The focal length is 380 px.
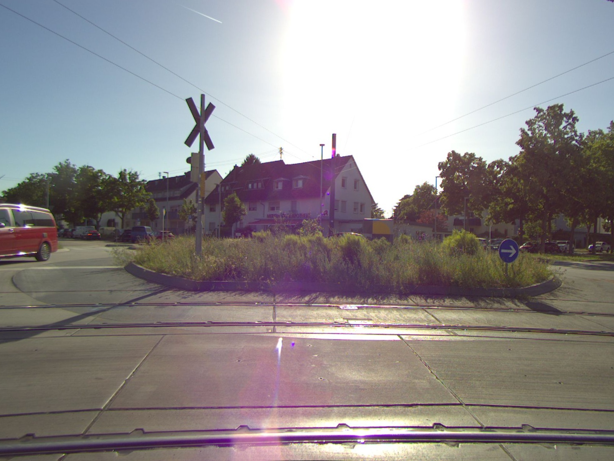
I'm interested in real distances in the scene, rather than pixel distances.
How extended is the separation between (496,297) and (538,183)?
2988 cm

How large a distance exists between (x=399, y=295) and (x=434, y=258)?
2283 millimetres

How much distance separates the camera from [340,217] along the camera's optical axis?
149 feet

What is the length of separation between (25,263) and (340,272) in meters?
9.36

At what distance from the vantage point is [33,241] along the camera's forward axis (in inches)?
534

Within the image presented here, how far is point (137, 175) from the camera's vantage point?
200ft

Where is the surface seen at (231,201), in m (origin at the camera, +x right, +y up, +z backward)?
(-7.76, 2.90, -39.41)

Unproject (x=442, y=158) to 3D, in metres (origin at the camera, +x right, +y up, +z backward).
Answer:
(16.00, 8.15, -44.21)

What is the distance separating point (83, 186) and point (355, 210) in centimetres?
4733

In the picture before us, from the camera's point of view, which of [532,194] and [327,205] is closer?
[532,194]

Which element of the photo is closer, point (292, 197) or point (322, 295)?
point (322, 295)

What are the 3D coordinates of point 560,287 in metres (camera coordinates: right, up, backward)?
(6.37, -1.38, -9.36)

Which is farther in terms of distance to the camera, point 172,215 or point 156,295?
point 172,215

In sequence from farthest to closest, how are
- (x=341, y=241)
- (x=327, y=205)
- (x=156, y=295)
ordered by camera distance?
(x=327, y=205) > (x=341, y=241) > (x=156, y=295)

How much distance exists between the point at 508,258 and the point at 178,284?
8092 millimetres

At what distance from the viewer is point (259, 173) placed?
56156 mm

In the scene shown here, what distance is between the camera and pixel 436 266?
975 centimetres

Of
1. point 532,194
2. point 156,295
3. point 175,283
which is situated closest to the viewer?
point 156,295

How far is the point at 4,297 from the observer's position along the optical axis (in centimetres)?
684

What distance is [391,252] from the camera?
10554 millimetres

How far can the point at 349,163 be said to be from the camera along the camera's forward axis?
4706 cm

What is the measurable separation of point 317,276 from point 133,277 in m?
4.44

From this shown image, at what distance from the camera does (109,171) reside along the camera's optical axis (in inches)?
2641
